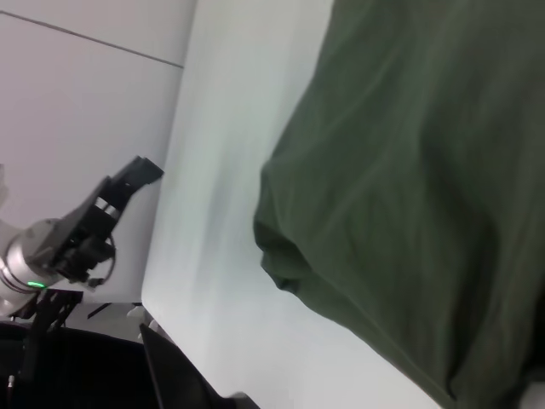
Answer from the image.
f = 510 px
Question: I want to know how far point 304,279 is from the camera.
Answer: approx. 15.3 inches

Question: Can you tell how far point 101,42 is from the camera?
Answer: approx. 33.4 inches

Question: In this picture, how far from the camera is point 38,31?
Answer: approx. 31.7 inches

